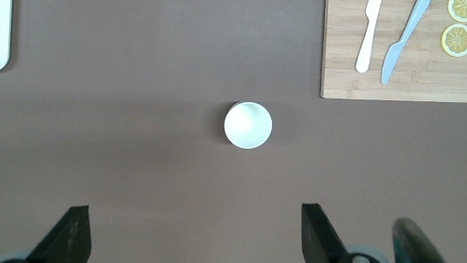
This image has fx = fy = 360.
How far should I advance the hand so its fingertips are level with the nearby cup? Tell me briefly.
16.6 inches along the approach axis.
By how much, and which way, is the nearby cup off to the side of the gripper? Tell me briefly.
2.5 inches right, more or less.
